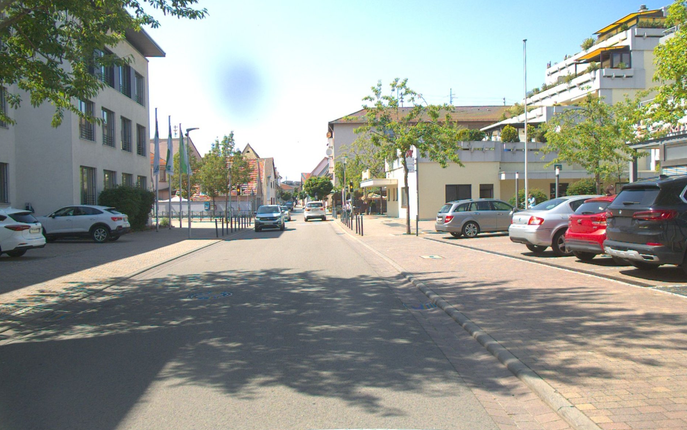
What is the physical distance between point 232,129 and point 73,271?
41.0m

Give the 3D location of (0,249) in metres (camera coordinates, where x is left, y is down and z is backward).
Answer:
(9.82, 0.94, -16.99)

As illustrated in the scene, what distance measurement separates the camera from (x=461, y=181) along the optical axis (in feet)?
138

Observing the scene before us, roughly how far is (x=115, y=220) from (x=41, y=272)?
1247 centimetres

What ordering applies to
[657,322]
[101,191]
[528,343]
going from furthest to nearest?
[101,191] → [657,322] → [528,343]

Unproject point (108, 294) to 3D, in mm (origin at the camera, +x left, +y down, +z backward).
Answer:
(4138, 1340, -10442)

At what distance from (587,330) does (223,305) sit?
505 centimetres

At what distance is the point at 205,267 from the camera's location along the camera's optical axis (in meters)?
14.1

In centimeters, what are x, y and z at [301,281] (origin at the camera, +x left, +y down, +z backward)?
(78, 119, -1113)

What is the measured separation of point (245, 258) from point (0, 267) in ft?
19.7

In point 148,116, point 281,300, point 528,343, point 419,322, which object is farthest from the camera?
point 148,116

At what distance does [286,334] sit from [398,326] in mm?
1418

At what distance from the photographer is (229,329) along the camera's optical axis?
703 centimetres

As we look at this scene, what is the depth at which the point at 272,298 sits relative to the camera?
9302 mm

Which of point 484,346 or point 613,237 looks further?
point 613,237

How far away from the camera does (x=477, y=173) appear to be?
138ft

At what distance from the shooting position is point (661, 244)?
32.8ft

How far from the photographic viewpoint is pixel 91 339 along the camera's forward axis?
6.76 meters

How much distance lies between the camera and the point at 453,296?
9.33 m

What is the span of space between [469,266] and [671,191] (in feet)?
13.9

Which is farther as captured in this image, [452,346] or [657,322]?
[657,322]

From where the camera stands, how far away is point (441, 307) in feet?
28.7

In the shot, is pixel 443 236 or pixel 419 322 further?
pixel 443 236
